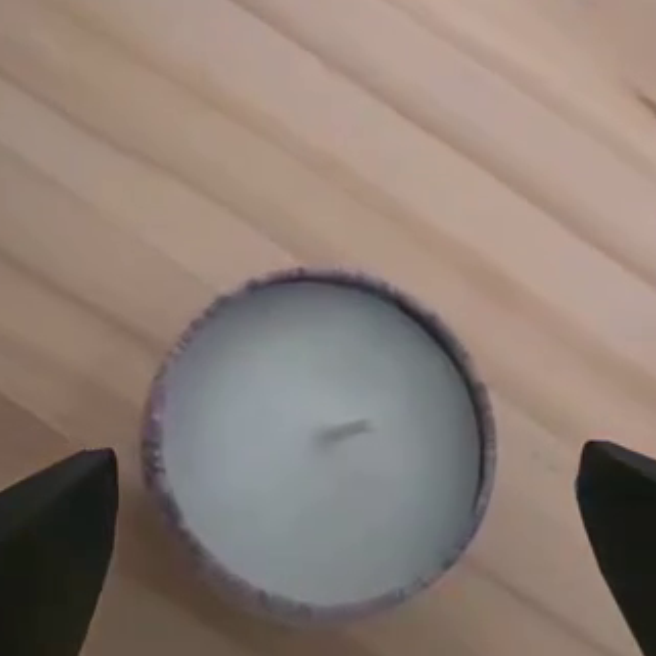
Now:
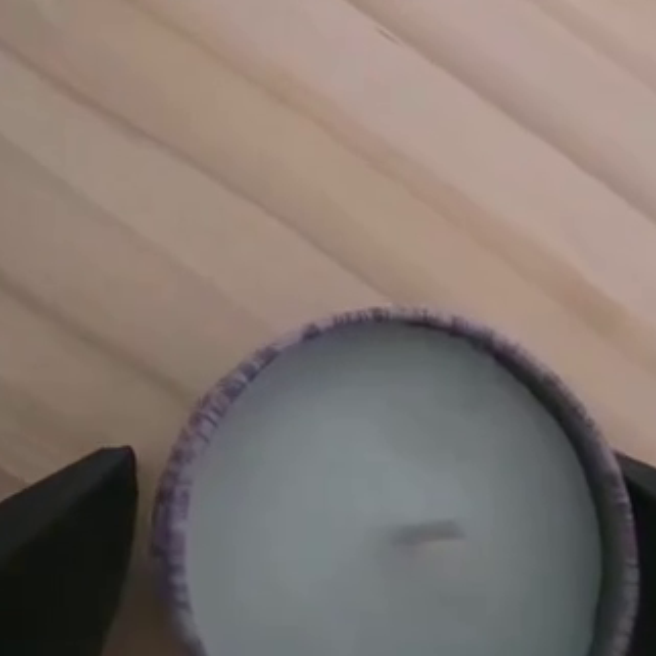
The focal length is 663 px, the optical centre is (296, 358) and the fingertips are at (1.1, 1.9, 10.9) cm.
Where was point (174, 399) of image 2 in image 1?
[157, 353]
